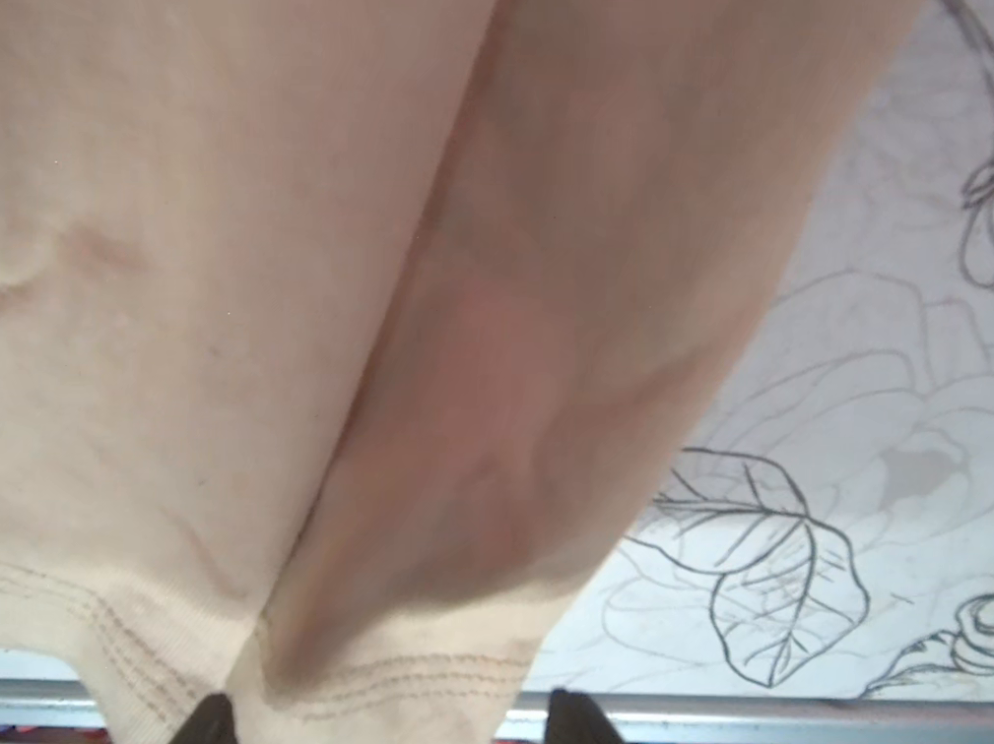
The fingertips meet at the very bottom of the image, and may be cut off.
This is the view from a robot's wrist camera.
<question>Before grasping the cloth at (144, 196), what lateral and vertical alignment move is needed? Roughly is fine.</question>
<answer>0.03 metres to the left / 0.07 metres up.</answer>
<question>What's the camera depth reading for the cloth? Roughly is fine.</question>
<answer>0.09 metres.</answer>
